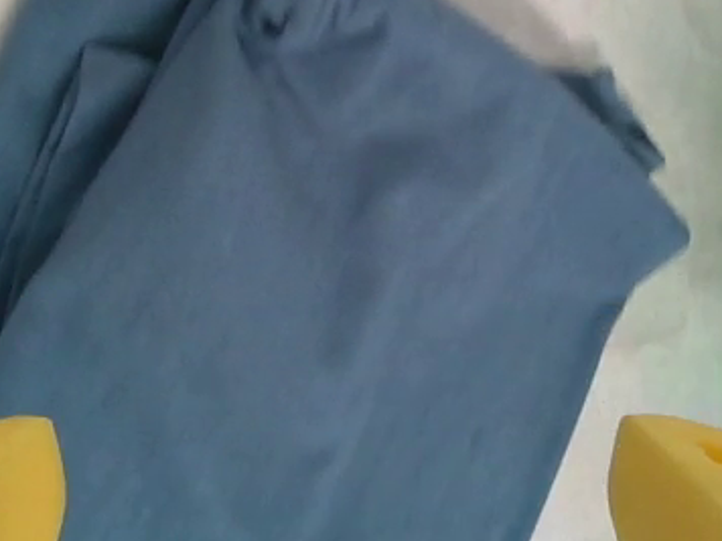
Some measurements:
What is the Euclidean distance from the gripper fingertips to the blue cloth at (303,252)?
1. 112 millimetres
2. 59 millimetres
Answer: 1
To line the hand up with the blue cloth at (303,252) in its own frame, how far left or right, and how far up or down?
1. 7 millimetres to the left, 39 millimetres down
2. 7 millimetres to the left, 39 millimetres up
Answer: 1
